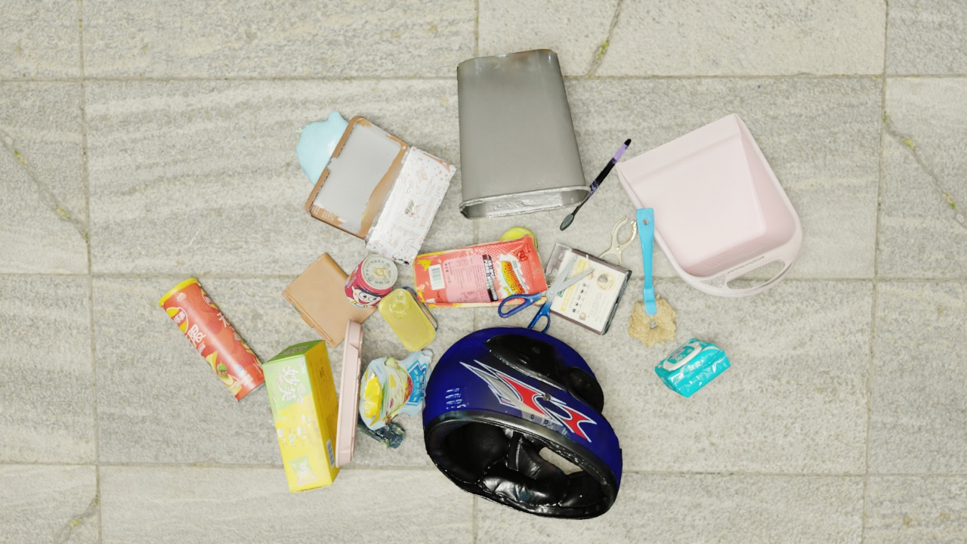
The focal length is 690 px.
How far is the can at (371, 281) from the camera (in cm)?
112.5
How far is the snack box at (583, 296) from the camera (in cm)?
113.0
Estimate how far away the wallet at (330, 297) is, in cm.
117.1
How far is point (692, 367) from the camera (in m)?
1.084
